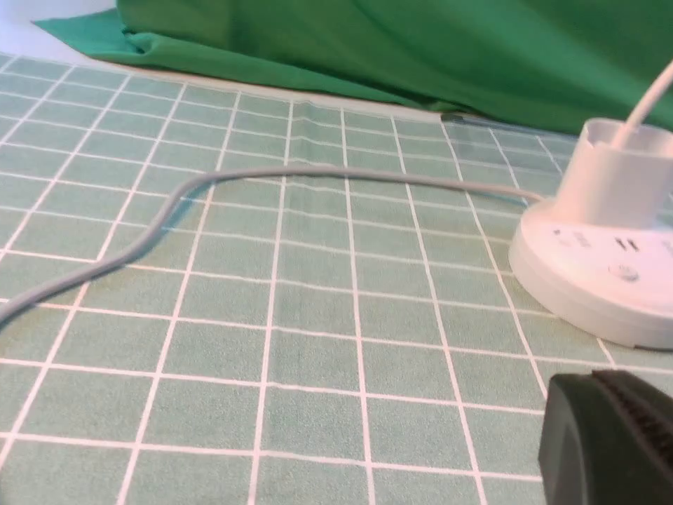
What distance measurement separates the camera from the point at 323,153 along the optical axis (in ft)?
1.706

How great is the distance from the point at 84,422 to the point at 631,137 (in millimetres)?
357

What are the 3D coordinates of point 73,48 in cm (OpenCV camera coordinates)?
(-25.1, -19.5, 61.9)

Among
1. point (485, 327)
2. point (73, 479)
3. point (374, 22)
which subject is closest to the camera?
point (73, 479)

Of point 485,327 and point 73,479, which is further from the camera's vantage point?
point 485,327

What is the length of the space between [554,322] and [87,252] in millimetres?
277

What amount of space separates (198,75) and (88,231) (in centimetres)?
28.2

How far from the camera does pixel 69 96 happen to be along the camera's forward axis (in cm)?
53.0

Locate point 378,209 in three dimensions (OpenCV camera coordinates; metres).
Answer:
(0.030, -0.031, 0.458)

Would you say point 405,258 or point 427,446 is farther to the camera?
point 405,258

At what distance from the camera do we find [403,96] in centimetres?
64.0

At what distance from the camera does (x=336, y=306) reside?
14.20 inches

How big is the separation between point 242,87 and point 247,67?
0.023 m

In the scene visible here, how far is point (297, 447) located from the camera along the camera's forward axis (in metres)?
0.276

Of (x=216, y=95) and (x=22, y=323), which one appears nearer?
(x=22, y=323)

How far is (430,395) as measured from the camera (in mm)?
314

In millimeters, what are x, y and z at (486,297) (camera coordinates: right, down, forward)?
(93, 28, 391)

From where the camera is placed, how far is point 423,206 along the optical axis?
0.473 meters

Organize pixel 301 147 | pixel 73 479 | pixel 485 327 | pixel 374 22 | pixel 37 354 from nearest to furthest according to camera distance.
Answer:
pixel 73 479 < pixel 37 354 < pixel 485 327 < pixel 301 147 < pixel 374 22

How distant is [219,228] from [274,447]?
0.172 m

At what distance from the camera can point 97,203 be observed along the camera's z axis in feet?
1.340

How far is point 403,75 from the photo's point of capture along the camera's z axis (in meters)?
0.633

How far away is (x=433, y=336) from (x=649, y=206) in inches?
7.04
